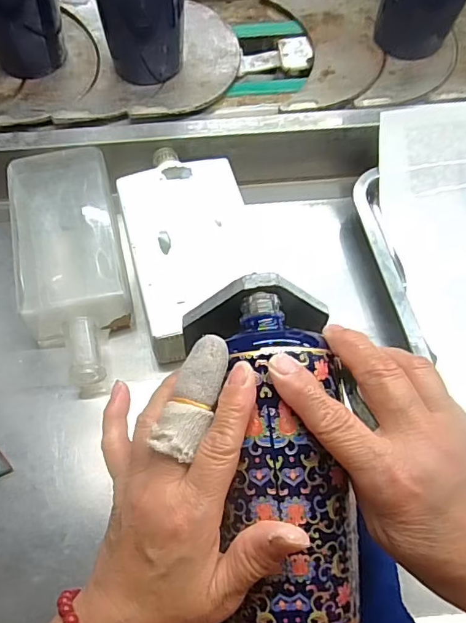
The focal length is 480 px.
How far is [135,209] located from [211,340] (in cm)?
21.6

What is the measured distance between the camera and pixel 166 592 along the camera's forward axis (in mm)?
212

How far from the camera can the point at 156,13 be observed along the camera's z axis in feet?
1.625

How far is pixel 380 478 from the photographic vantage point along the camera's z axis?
21.4cm

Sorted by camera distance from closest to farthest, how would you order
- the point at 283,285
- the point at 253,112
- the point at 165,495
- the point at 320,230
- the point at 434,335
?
the point at 165,495
the point at 283,285
the point at 434,335
the point at 320,230
the point at 253,112

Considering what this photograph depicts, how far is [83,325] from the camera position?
15.32 inches

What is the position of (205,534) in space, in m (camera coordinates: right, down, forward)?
(-0.013, 0.106, 0.217)

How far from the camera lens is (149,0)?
482 millimetres

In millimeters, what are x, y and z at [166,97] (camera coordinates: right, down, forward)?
(-70, -212, 528)

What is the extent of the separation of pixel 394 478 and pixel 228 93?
0.457 m

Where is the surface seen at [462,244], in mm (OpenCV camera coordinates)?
(209, -57, 482)

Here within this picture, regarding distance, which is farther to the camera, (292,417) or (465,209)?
(465,209)

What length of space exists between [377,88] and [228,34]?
0.563 ft

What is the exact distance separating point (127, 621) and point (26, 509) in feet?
0.544

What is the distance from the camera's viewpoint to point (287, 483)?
9.38 inches

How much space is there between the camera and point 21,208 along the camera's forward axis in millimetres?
432

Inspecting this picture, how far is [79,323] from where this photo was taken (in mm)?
390

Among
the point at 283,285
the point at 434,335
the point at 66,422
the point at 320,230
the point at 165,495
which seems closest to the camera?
the point at 165,495

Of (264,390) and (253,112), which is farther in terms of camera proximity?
(253,112)

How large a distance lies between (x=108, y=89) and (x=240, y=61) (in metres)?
0.146

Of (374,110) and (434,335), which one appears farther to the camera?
(374,110)

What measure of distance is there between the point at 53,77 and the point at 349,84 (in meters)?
0.309

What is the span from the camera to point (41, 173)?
455mm
